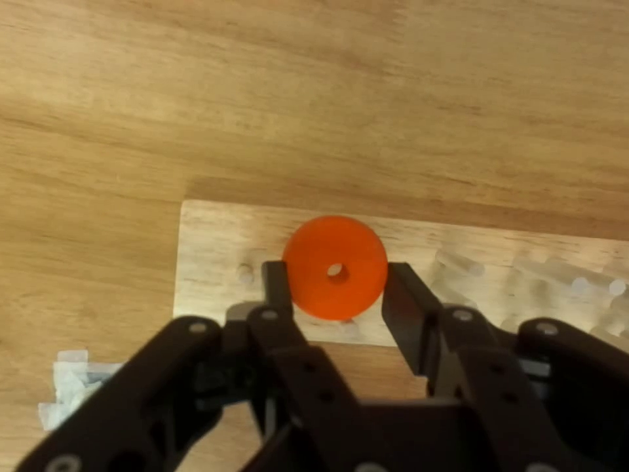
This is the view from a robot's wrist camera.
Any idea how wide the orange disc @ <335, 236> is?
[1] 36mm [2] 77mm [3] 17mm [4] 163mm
1
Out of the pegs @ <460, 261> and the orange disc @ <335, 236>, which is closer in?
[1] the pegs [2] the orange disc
2
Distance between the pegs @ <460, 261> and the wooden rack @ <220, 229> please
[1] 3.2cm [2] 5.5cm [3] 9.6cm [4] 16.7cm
3
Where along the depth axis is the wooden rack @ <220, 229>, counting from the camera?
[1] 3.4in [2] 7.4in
2
